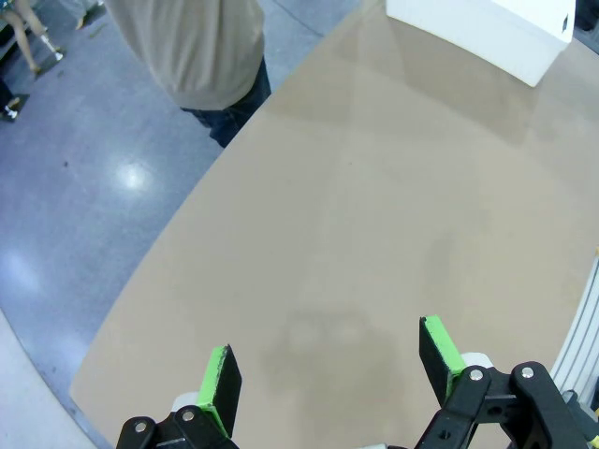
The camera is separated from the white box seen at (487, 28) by 449 millimetres.
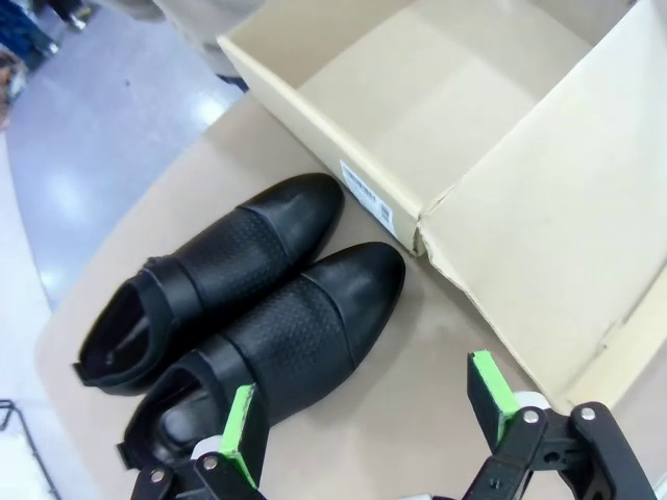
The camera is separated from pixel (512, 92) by 326 millimetres.
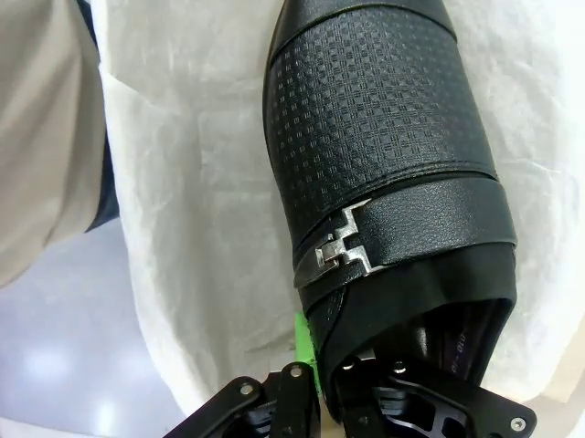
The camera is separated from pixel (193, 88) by 213 millimetres.
